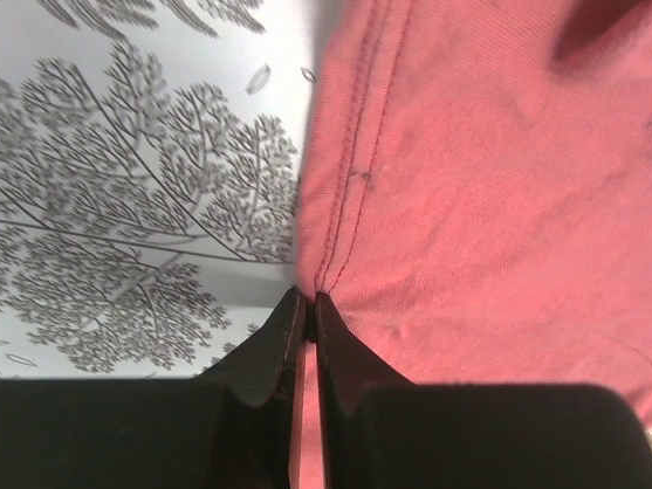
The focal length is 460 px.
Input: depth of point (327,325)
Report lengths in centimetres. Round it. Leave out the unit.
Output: 11
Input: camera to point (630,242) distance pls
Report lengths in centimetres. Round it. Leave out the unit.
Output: 17
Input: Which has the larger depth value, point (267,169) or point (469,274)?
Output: point (469,274)
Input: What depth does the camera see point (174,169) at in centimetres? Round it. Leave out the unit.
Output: 11
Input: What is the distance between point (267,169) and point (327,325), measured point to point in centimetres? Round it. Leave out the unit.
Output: 4
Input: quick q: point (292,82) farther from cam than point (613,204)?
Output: no
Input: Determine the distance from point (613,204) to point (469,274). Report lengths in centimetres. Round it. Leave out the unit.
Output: 5
